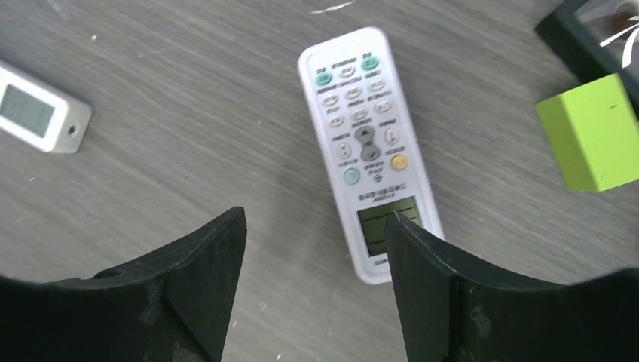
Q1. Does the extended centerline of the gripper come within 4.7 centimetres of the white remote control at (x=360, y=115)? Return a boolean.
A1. True

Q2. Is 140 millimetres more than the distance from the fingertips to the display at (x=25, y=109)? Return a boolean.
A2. False

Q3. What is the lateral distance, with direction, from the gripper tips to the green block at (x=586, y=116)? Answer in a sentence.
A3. To line the gripper up with the green block at (x=586, y=116), it needs to move 12.6 centimetres right.

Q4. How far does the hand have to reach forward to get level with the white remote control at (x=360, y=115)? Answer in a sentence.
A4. Counting only the direction the gripper points, the white remote control at (x=360, y=115) is ahead of the jaw tips by 5.2 centimetres.

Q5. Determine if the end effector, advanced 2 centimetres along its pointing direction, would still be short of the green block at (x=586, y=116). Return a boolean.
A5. True

